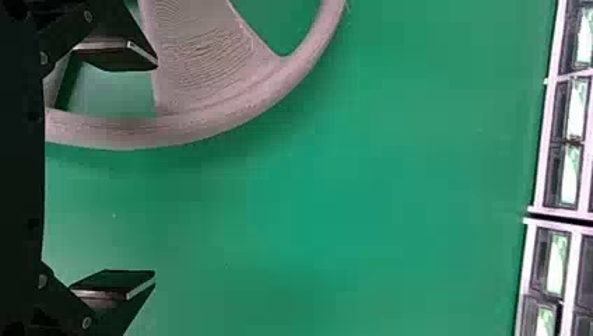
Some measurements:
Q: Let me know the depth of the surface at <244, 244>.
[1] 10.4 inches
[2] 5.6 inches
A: [1] 10.4 inches
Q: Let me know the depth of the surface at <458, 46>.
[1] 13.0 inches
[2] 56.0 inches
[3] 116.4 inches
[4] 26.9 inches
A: [1] 13.0 inches
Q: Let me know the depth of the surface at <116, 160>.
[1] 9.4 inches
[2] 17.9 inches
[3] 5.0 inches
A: [1] 9.4 inches
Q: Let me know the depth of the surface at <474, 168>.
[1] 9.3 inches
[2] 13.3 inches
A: [2] 13.3 inches
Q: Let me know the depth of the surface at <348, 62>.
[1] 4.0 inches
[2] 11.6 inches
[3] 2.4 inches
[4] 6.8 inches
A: [2] 11.6 inches
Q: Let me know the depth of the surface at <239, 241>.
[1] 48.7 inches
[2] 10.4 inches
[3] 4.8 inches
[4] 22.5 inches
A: [2] 10.4 inches
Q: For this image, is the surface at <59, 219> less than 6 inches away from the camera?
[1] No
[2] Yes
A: [1] No
